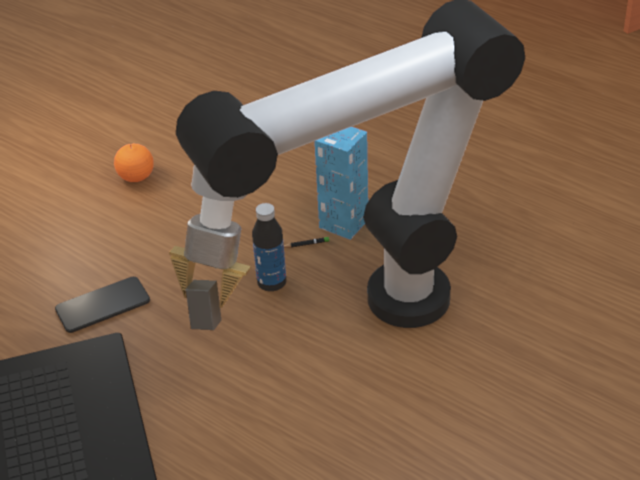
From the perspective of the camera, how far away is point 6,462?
1728 mm

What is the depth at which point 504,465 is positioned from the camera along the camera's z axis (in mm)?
1702

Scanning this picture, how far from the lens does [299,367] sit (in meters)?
1.863

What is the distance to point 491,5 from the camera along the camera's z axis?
2.682 metres

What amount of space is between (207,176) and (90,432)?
0.467m

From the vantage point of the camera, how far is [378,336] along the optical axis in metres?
1.907

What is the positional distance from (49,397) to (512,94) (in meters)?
1.152

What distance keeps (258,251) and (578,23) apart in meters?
1.079

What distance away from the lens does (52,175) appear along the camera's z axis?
2.268 meters

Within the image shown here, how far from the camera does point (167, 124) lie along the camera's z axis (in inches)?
93.73

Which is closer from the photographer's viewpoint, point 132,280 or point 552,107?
point 132,280

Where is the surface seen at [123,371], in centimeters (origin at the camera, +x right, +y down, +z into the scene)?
(-31.4, 21.0, 185.6)

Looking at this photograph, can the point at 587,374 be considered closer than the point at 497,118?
Yes

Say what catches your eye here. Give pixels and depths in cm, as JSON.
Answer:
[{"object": "phone", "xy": [102, 304], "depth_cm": 197.9}, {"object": "bottle", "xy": [268, 249], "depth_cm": 193.3}]

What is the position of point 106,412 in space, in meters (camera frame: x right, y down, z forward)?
(-0.330, 0.266, 1.793)

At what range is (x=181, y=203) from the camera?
2.187 m

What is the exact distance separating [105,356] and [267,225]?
13.32 inches

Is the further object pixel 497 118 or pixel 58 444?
pixel 497 118
